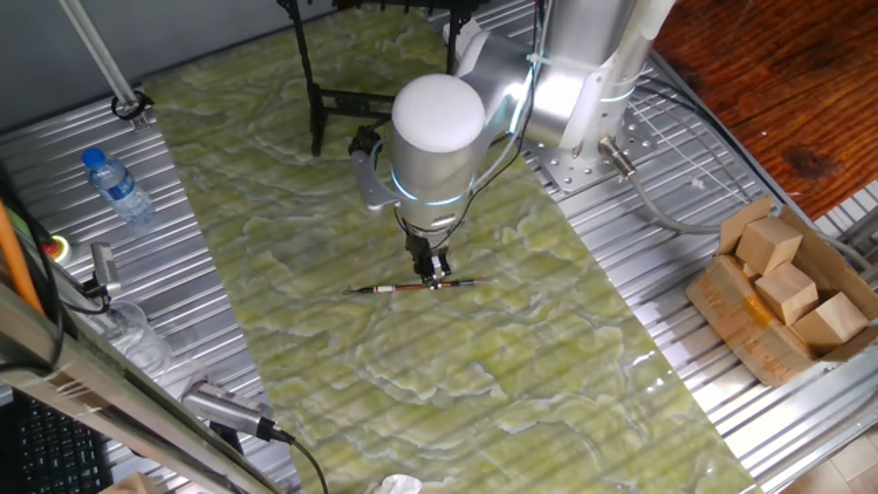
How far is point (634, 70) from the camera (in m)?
1.030
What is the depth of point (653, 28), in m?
0.942
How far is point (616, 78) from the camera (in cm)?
103.3
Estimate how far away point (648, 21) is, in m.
0.918
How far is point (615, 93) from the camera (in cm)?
106.7
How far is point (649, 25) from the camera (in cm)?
92.9
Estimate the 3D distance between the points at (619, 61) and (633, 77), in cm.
6.1
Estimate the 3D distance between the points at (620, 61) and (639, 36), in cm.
5.4
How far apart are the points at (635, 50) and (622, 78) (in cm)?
6.2
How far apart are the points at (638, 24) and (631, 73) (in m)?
0.114
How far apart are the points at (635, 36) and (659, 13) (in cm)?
6.0
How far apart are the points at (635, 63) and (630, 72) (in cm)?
1.7
